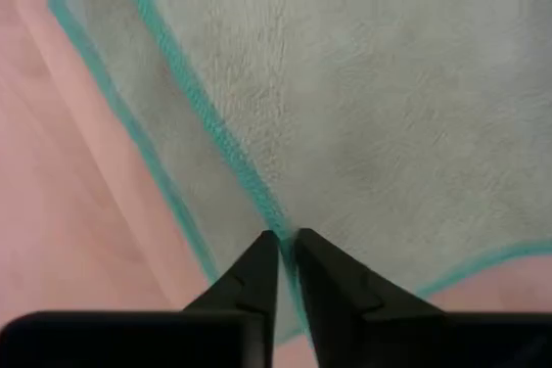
Is the pale green microfiber towel seen at column 365, row 119 to the gripper's left or to its right? -> Right.
Find the depth of the pale green microfiber towel seen at column 365, row 119. -> 5.1 inches.
